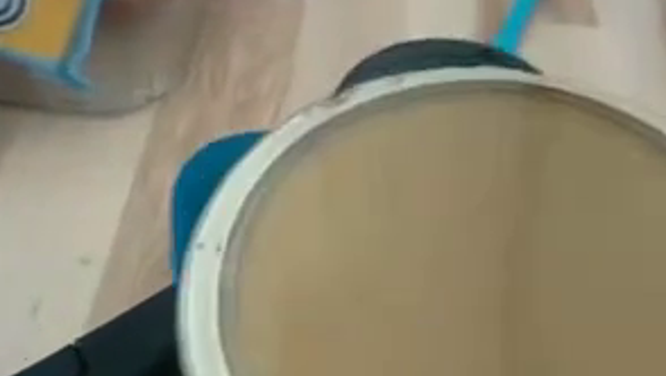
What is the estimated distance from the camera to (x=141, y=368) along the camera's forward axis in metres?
0.071

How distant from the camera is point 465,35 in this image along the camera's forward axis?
307mm

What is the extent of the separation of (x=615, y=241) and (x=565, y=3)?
0.916 ft

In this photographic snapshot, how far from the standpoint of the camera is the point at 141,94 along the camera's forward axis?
0.270m

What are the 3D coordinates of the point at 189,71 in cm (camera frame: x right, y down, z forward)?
(-5.4, -4.5, 28.3)

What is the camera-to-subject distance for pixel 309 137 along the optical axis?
8.3 centimetres

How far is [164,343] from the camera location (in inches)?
3.00

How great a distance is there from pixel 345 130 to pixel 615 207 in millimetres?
32

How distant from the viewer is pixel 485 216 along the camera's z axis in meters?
0.080

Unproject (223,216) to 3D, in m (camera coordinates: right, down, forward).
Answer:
(-0.011, 0.003, 0.076)

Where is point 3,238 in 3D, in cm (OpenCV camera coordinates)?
(-9.9, 1.5, 23.1)

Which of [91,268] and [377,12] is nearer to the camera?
[91,268]

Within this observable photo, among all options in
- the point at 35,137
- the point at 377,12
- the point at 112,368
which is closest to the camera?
the point at 112,368

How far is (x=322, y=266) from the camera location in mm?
73

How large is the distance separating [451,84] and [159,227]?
165 millimetres

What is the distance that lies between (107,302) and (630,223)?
0.174m

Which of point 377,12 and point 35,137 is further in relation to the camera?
point 377,12

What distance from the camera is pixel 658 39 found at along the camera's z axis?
0.316m

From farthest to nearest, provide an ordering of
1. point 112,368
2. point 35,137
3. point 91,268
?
point 35,137, point 91,268, point 112,368

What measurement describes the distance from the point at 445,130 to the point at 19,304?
0.171m

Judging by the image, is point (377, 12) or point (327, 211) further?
point (377, 12)

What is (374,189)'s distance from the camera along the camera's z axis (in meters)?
0.080

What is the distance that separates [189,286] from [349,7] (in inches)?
10.26
